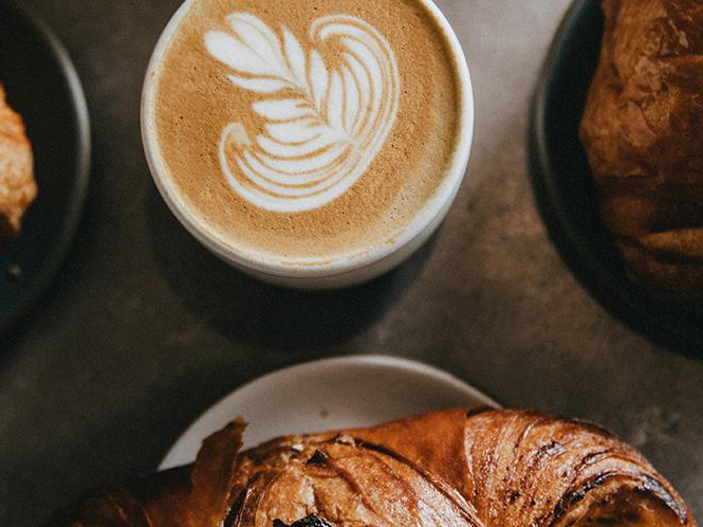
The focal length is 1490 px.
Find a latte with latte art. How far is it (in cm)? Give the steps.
Location: (302, 108)
Endpoints: (156, 178), (451, 38)
Apparent span = √((451 - 156)² + (178 - 38)²) = 327 px
Real span ≈ 8.5 cm
Depth = focal length × real span / apparent span = 1490 × 8.5 / 327 = 38.7 cm
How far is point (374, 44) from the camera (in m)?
0.393
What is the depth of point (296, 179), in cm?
38.3
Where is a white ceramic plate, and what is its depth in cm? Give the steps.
Location: (330, 400)
Endpoints: (162, 460), (479, 391)
Apparent span = √((479 - 162)² + (460 - 391)²) = 324 px
Real span ≈ 9.2 cm
Depth = focal length × real span / apparent span = 1490 × 9.2 / 324 = 42.3 cm
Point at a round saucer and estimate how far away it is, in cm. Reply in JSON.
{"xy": [41, 221], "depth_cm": 45.4}
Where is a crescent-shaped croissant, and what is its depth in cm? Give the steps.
Location: (405, 477)
Endpoints: (51, 525), (653, 472)
Apparent span = √((653 - 51)² + (525 - 472)²) = 604 px
Real span ≈ 15.4 cm
Depth = focal length × real span / apparent span = 1490 × 15.4 / 604 = 38.0 cm
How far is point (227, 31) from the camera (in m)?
0.396
